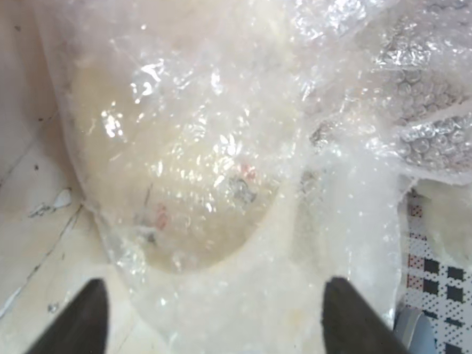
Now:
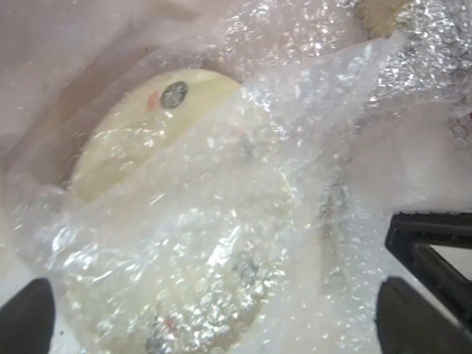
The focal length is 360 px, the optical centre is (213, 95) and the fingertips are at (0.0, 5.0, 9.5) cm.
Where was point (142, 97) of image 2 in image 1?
out of view
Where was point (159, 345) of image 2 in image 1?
[147, 226]
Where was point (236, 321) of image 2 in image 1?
[219, 241]
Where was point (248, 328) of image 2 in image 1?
[227, 256]
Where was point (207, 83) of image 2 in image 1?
out of view
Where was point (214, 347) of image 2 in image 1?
[194, 257]
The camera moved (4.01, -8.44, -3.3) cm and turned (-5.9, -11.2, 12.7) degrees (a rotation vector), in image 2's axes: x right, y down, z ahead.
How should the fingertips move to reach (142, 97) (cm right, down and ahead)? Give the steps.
Same point in image 1: out of view, so can't triangulate
Depth ≈ 19.1 cm
Right of the camera = (x − centre x) × depth ÷ focal length = (142 − 213) × 19.1 ÷ 360 = -3.8 cm
Down from the camera = (y − centre y) × depth ÷ focal length = (97 − 95) × 19.1 ÷ 360 = 0.1 cm
From the fingertips = (right, down, depth) − fingertips = (-3.8, 0.1, 19.1) − (0.0, 5.0, 9.5) = (-3.8, -4.9, 9.6) cm
Between the fingers? no
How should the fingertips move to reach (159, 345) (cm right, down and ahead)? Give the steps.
Same point in image 1: (147, 226)
Lens distortion: small
Corrected for the turn = (147, 226) rotated by (5.9, 11.2, -12.7) degrees = (244, 188)
Parallax in y = 188 − 345 = -157 px
Pixels from centre = 188 − 95 = 93 px
Depth = (focal length × move down − pixels from centre × move ahead) ÷ parallax = (360 × (-8.44) − 93 × (-3.3)) ÷ (-157) = (-3038.4 − (-306.9)) ÷ (-157) = -2731.5 ÷ (-157) = 17.4 cm
Right of the camera ≈ -2.6 cm
Down from the camera ≈ 11.4 cm
From the fingertips = (right, down, depth) − fingertips = (-2.6, 11.4, 17.4) − (0.0, 5.0, 9.5) = (-2.6, 6.4, 7.9) cm
Between the fingers? no
